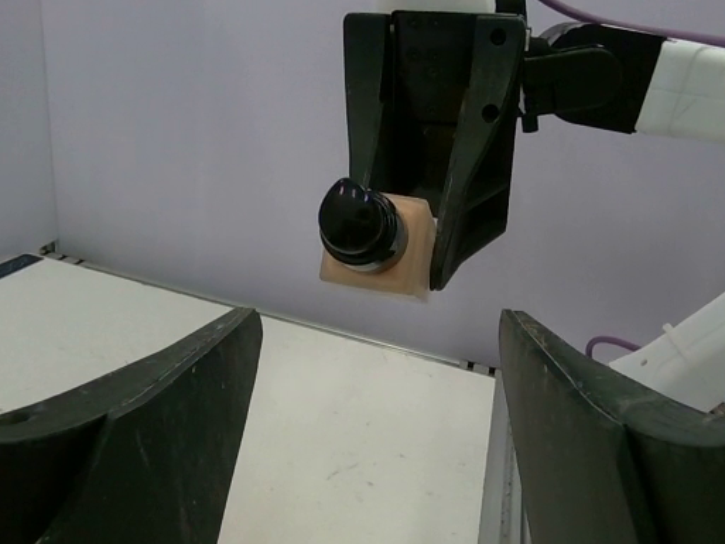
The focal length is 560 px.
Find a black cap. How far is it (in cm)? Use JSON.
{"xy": [361, 226], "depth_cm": 14.8}
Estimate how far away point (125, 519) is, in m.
0.080
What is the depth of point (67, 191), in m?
0.833
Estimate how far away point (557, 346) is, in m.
0.112
